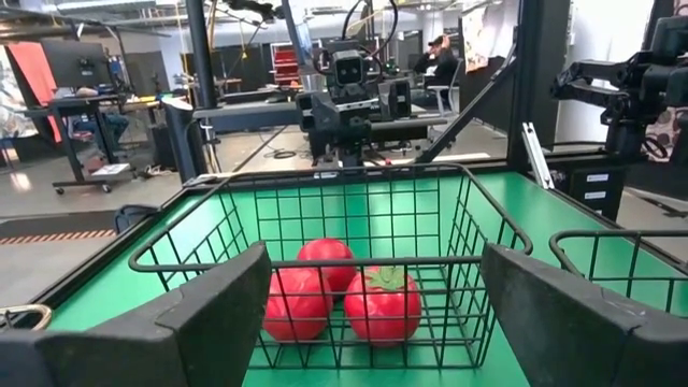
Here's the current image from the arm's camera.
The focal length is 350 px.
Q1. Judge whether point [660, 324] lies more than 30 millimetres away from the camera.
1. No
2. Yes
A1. 2

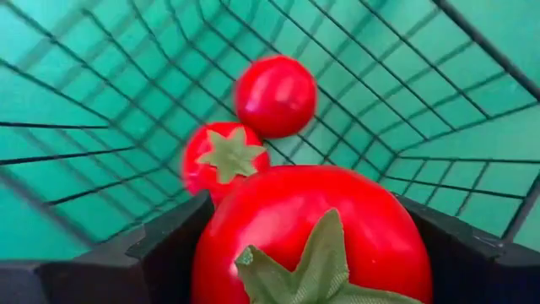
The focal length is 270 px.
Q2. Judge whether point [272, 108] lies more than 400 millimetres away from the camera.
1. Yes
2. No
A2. 2

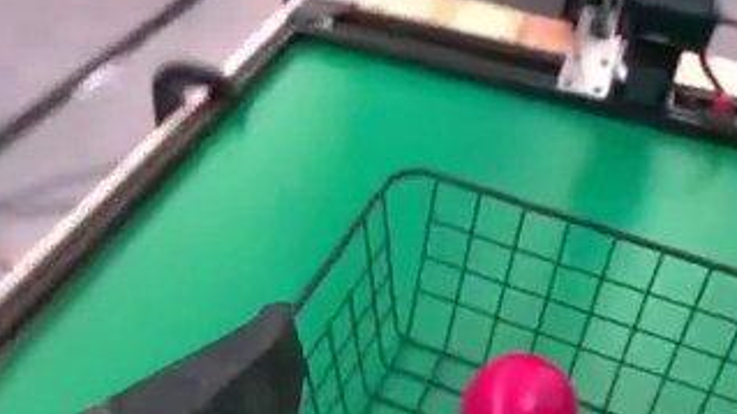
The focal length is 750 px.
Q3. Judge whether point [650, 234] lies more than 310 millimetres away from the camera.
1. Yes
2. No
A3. 1

